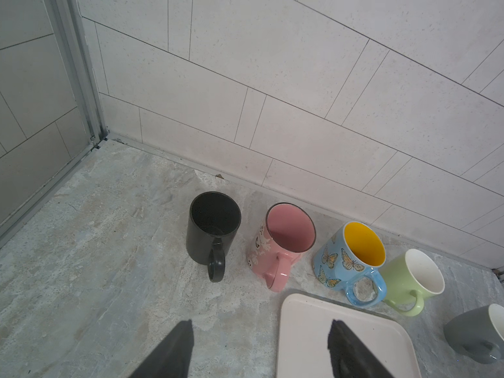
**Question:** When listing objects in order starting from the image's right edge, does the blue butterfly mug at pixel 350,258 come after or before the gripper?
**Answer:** before

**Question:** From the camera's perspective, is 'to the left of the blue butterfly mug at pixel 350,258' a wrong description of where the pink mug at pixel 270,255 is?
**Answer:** no

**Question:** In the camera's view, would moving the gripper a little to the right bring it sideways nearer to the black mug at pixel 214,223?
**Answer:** no

